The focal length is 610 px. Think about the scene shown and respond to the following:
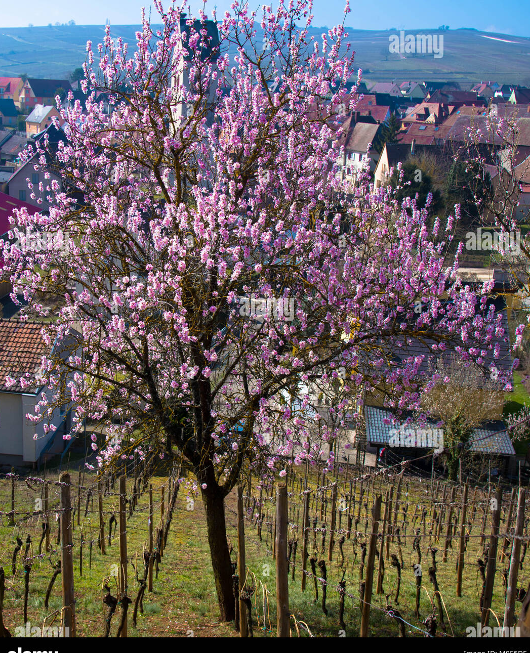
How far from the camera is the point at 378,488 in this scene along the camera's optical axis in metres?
17.2

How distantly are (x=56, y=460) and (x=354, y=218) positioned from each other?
52.2 ft

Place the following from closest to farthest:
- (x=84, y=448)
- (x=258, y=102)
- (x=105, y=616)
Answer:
(x=105, y=616) < (x=258, y=102) < (x=84, y=448)

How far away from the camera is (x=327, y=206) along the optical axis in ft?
29.2

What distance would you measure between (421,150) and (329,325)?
153 feet

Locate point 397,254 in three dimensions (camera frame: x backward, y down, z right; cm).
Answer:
(-962, -114, 210)

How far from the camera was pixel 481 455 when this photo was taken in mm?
21205

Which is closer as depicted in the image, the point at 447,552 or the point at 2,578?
the point at 2,578

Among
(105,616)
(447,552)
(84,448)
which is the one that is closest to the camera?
(105,616)

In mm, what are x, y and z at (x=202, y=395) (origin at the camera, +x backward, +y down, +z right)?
(-7742, 880, -802)

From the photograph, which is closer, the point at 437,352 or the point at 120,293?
the point at 120,293

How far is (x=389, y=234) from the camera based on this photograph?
30.8 feet

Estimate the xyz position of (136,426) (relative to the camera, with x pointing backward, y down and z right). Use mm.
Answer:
(-8628, 1427, -1830)

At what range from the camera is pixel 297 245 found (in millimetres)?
7495

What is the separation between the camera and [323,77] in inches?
325

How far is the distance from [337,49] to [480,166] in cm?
1226

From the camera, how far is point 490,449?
854 inches

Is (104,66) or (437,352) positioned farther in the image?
(437,352)

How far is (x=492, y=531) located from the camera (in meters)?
6.86

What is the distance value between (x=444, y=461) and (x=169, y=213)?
16.7 metres

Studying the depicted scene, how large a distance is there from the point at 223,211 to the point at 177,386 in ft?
7.02

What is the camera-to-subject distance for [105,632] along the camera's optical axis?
6145 millimetres

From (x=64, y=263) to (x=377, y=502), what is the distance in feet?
15.9
